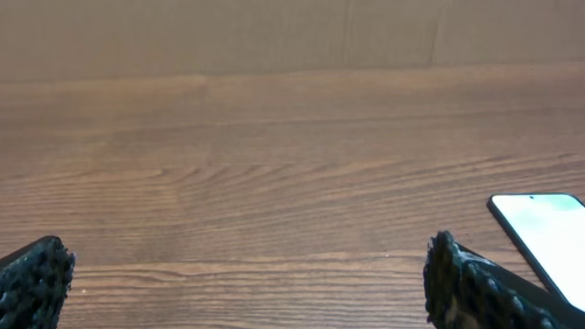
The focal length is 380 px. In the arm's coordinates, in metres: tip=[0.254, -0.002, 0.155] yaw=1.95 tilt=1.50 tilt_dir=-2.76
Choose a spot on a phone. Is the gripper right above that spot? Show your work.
Phone: pixel (571, 249)
Spot straight below the gripper: below the picture
Gap right in the picture ≈ 0.243 m
Gap up in the picture ≈ 0.136 m
Picture right, in the arm's axes = (cos(yaw), sin(yaw)) = (cos(1.95), sin(1.95)) = (-0.370, 0.929)
Picture up, in the arm's axes = (-sin(yaw), cos(yaw)) = (-0.929, -0.370)
Move = gap right × picture right + gap up × picture up = 0.243 × (-0.370, 0.929) + 0.136 × (-0.929, -0.370) = (-0.216, 0.175) m
Target = tip + move = (0.254, -0.002) + (-0.216, 0.175) = (0.038, 0.173) m
Distance to move = √((-0.216)² + 0.175²) = 0.278 m
Lined up (within 0.02 m)? 0.278 ≥ 0.02, so no
